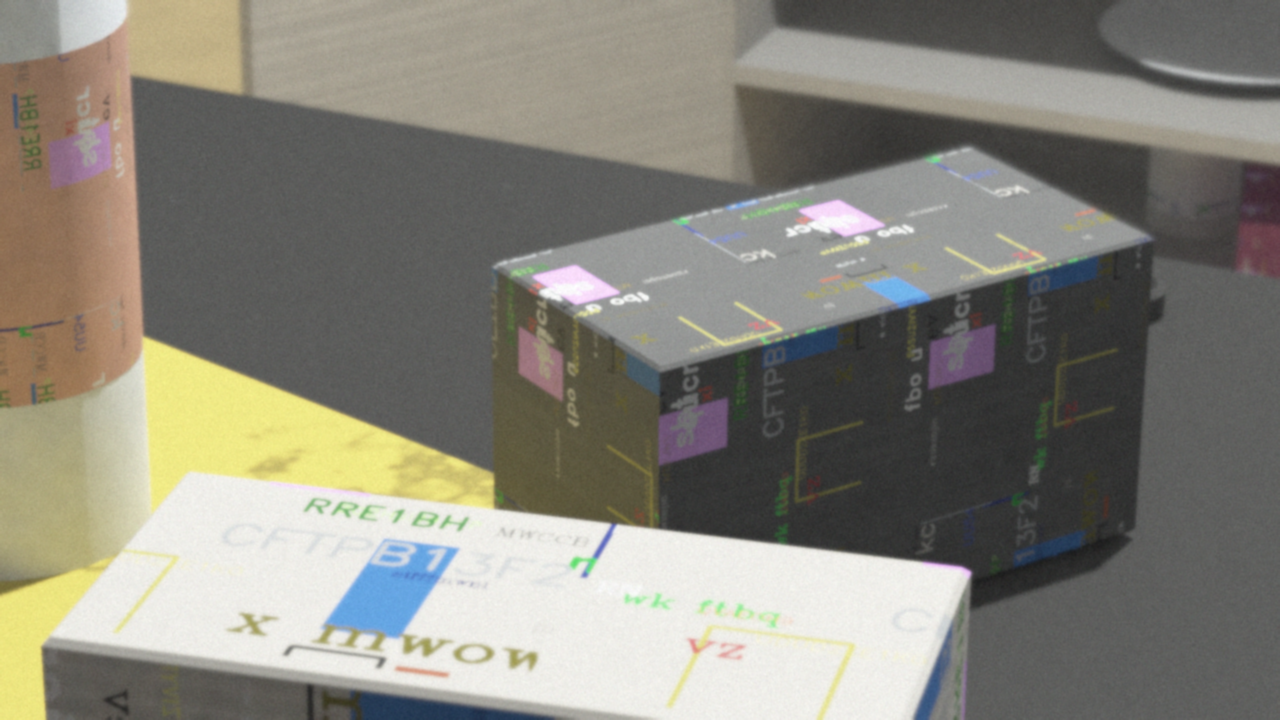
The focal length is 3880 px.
Operator: Depth estimate for the spot at (748, 309), please.
Robot: around 777 millimetres
Operator: For this image, is the box at (837, 370) less than 470 millimetres away from the camera? (Y/N)
Robot: N
Operator: Please tell me the depth of the spot at (541, 161) as seen from the camera.
Robot: around 1044 millimetres
